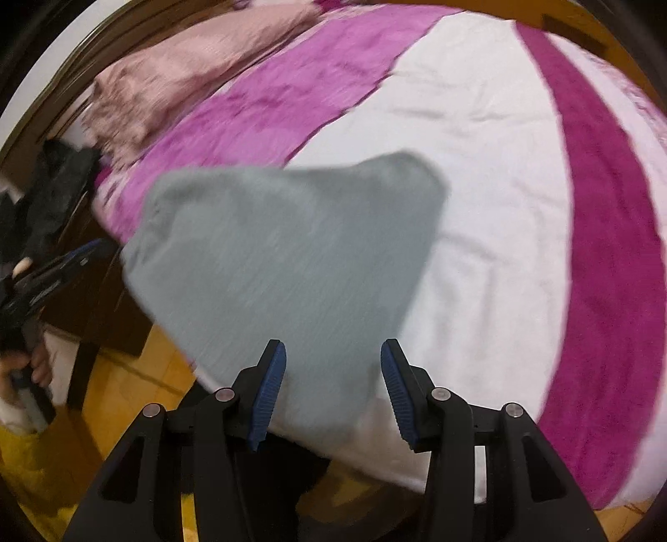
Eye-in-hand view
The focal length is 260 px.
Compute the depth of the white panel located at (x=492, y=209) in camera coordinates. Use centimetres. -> 17.6 cm.
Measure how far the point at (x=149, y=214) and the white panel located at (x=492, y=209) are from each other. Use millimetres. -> 346 mm.
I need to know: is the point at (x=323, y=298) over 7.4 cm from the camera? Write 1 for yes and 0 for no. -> 1
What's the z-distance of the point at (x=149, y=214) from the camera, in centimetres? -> 23.3 cm.
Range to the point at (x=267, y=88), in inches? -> 15.0 in.
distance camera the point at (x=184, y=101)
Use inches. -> 17.0 in.
